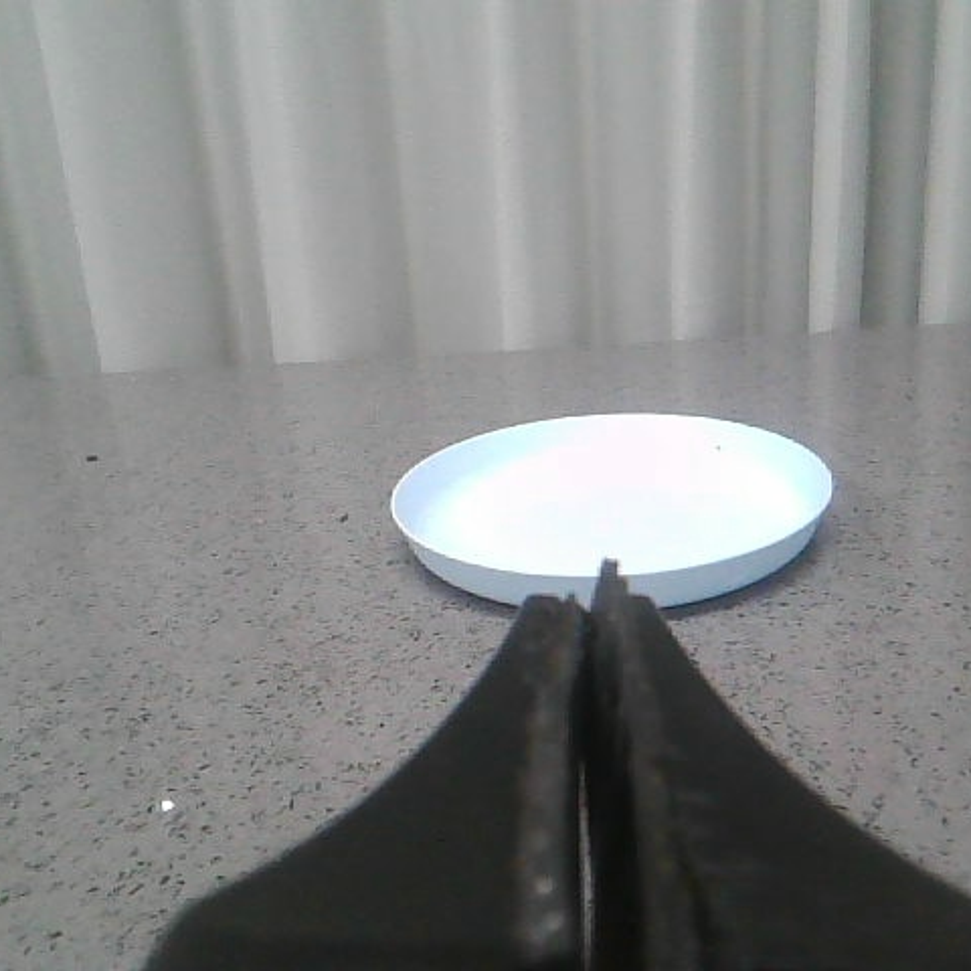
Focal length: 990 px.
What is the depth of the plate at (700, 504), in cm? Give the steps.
Actual span ≈ 17.4 cm
Edges: (393, 510), (822, 510)
Span in pixels = 822 - 393 = 429 px
Distance from the camera = focal length * actual span / span in pixels = 990 * 17.4 / 429 = 40.2 cm
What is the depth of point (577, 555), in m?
0.396
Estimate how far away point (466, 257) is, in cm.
73.2
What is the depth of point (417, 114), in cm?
69.8
